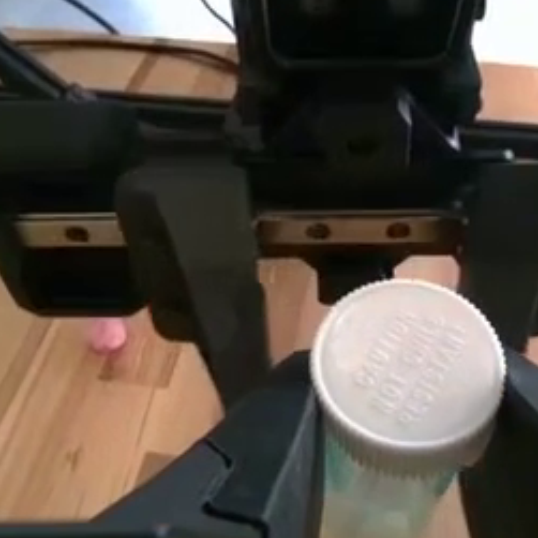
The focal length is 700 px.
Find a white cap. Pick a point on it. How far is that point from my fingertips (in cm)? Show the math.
Where the fingertips would meet: at (411, 377), depth ≈ 10.9 cm
White cap: at (406, 361), depth ≈ 9.4 cm
Forward = object depth - fingertip depth = 9.4 - 10.9 = -1.5 cm
Right of the fingertips ≈ -0.2 cm
Down from the fingertips ≈ -0.5 cm
Total distance = √(forward² + right² + down²) = √((-1.5)² + (-0.2)² + (-0.5)²) = 1.6 cm
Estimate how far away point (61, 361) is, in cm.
41.8
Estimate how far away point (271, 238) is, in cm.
16.6
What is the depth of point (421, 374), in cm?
9.3
